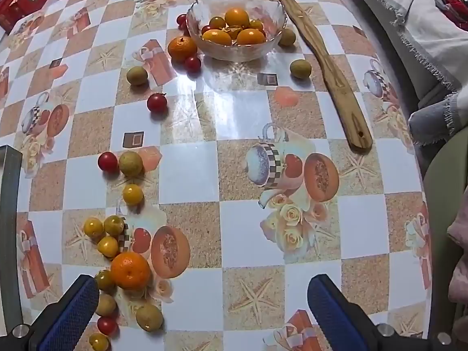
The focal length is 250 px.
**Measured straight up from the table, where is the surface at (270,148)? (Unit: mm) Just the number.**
0

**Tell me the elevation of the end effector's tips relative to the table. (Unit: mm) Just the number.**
117

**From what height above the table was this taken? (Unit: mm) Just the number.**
250

